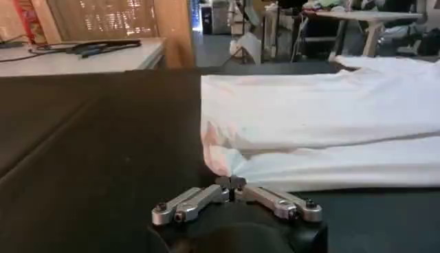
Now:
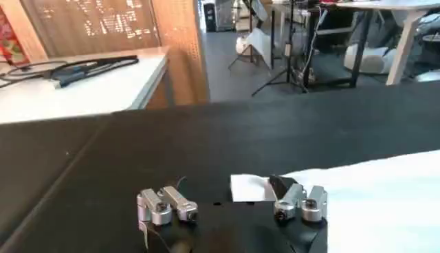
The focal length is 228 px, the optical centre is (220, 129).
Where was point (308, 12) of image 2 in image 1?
[292, 19]
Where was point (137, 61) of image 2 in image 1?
[139, 45]
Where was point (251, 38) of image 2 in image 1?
[243, 40]
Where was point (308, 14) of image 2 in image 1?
[292, 20]
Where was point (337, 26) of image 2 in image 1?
[323, 34]
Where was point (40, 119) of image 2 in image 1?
[73, 73]
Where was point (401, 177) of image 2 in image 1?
[287, 94]
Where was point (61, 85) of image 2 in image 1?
[82, 57]
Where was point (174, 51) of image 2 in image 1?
[171, 43]
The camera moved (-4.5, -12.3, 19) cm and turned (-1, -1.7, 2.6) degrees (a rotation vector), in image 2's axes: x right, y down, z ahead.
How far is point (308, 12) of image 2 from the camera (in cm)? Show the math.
Same point in image 1: (292, 19)
Lens distortion: small
With the camera's turn undone = (292, 19) rotated by (1, 1.7, -2.6) degrees = (295, 10)
Shift in x = 295 - 308 = -13 px
Pixels from centre = 295 - 220 = 75 px
Depth = (focal length * move right - pixels from centre * move ahead) / shift = (228 * (-4.5) - 75 * 19) / (-13) = (-1026 - 1425) / (-13) = -2451 / (-13) = 188.5 cm
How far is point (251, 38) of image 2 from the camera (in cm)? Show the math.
Same point in image 1: (243, 40)
Lens distortion: small
With the camera's turn undone = (243, 40) rotated by (1, 1.7, -2.6) degrees = (246, 34)
Shift in x = 246 - 251 = -5 px, too small to triangulate
Estimated depth ~ 289.3 cm
